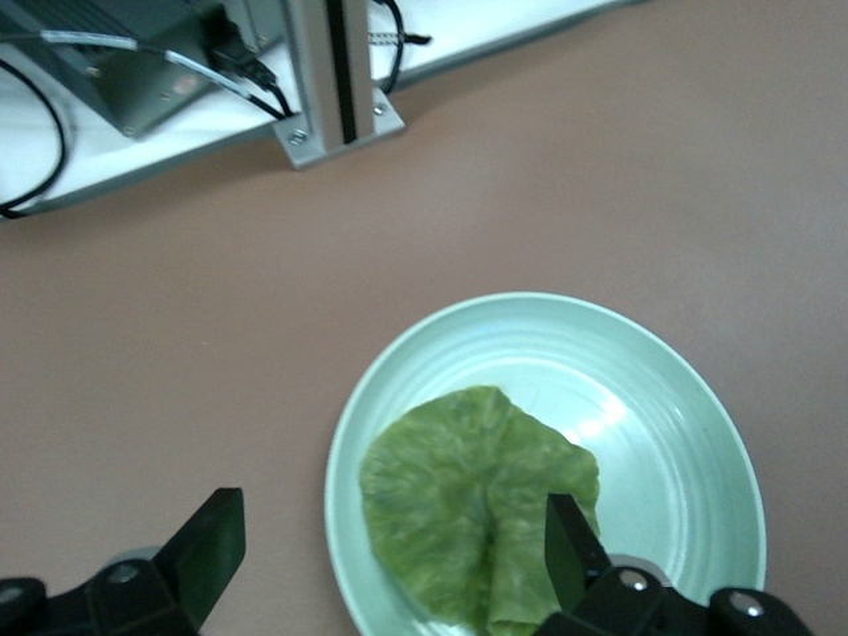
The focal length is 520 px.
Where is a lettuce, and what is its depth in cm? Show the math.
Position in the image: (477, 516)
Edges: (412, 602), (537, 420)
Apparent size = sqrt((537 - 412)^2 + (602 - 420)^2) = 221 px
True size: about 10.3 cm
Depth = focal length * true size / apparent size = 520 * 10.3 / 221 = 24.2 cm
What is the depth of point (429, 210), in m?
0.33
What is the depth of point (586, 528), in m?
0.13
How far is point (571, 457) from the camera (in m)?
0.25
